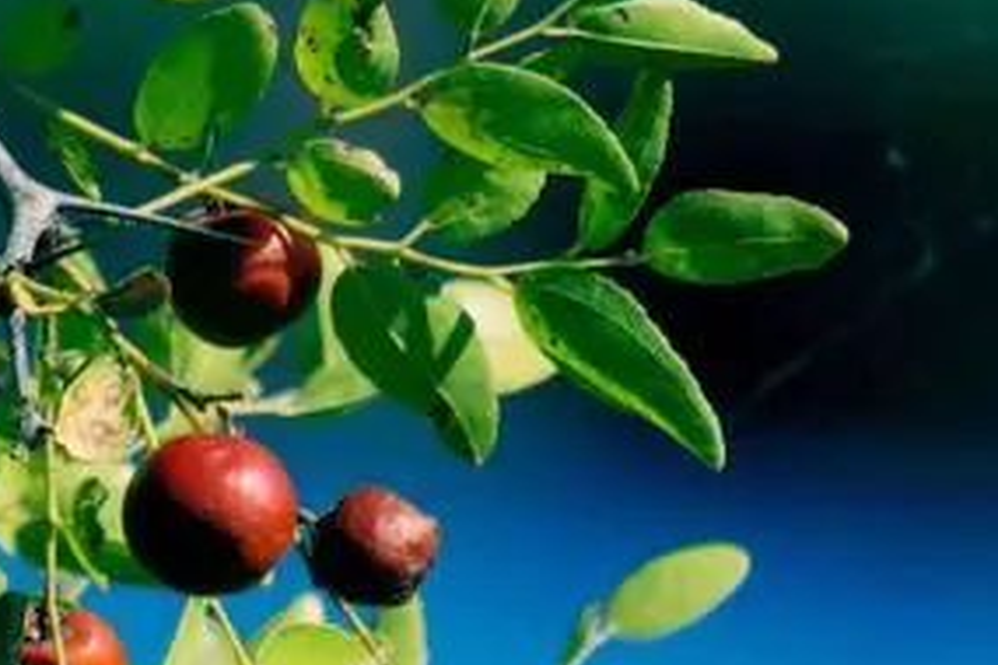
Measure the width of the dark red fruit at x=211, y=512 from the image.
0.015 meters

